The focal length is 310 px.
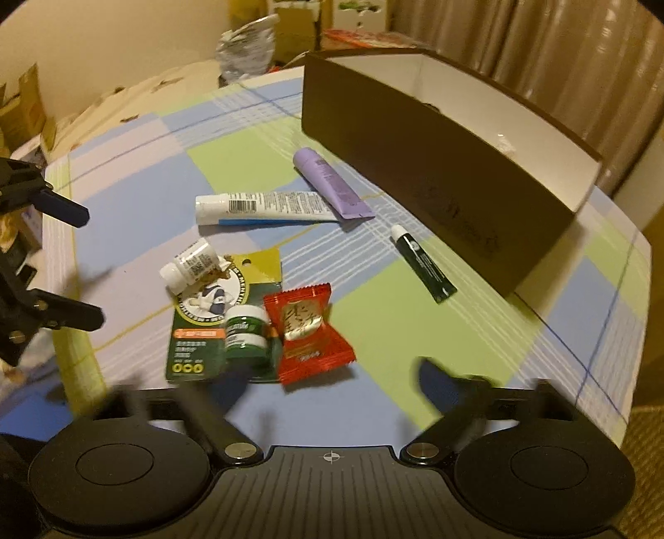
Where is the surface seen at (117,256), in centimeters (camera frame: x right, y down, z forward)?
(-20.7, -3.0, 24.8)

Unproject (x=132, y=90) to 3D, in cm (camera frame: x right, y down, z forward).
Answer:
(-103.7, -102.5, 111.5)

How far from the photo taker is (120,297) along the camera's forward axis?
0.226 metres

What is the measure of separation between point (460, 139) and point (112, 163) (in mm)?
430

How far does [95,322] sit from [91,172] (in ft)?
1.045

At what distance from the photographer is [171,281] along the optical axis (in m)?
0.217

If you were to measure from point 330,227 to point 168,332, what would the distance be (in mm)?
173

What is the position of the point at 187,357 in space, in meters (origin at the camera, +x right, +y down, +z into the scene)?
(-0.105, 0.051, 0.206)

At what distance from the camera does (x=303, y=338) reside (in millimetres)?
198

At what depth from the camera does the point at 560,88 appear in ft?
2.930

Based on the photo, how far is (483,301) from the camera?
0.262 m

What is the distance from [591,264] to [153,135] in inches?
25.78

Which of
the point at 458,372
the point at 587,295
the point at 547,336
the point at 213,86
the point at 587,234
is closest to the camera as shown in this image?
the point at 458,372

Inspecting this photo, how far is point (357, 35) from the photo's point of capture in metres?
0.473

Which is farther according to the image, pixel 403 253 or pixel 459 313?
pixel 403 253

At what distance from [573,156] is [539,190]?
0.241m

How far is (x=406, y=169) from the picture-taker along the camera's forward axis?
0.945ft

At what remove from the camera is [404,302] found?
0.832 feet

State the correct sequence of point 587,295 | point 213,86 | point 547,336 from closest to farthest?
1. point 547,336
2. point 587,295
3. point 213,86

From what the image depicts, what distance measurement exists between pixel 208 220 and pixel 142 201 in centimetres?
10.9

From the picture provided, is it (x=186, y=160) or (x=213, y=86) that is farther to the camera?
(x=213, y=86)

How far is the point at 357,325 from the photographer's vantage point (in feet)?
0.781
